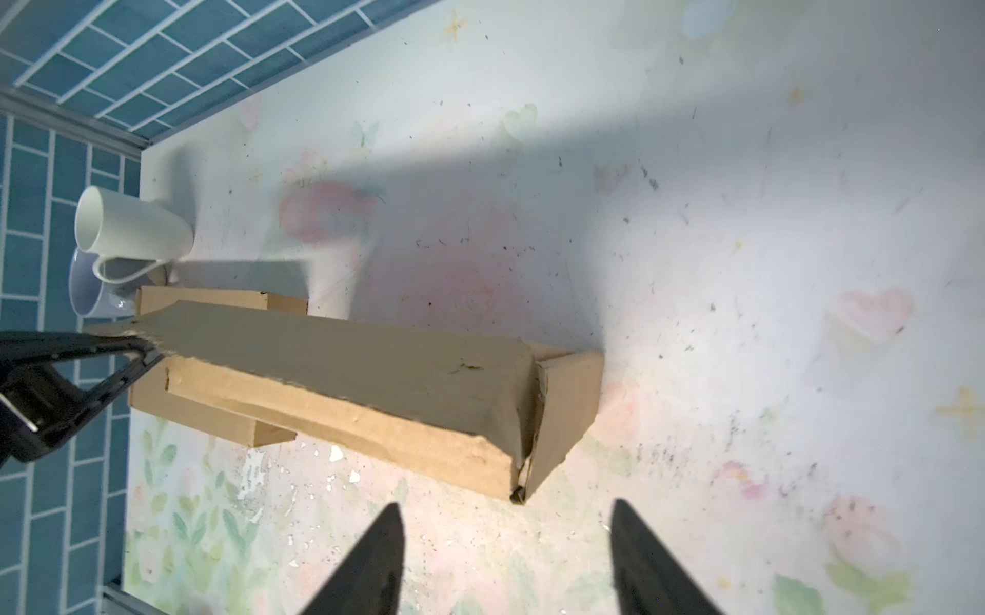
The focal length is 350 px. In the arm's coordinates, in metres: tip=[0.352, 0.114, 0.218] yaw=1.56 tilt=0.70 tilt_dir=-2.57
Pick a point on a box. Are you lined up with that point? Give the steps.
Box: pixel (470, 408)
Where the gripper would land if it went straight down: (553, 464)
Error right in the picture ≈ -0.013 m
Error up in the picture ≈ 0.026 m
Picture right, in the arm's axes = (cos(yaw), sin(yaw)) = (cos(1.56), sin(1.56)) = (0.011, 1.000)
Picture up, in the arm's axes = (-sin(yaw), cos(yaw)) = (-1.000, 0.011)
Move = error right × picture right + error up × picture up = -0.013 × (0.011, 1.000) + 0.026 × (-1.000, 0.011) = (-0.026, -0.013) m
Target = tip + move = (0.352, 0.114) + (-0.026, -0.013) = (0.326, 0.101) m
Distance to move = √((-0.026)² + (-0.013)²) = 0.029 m
Lined up (within 0.02 m)? 0.029 ≥ 0.02, so no
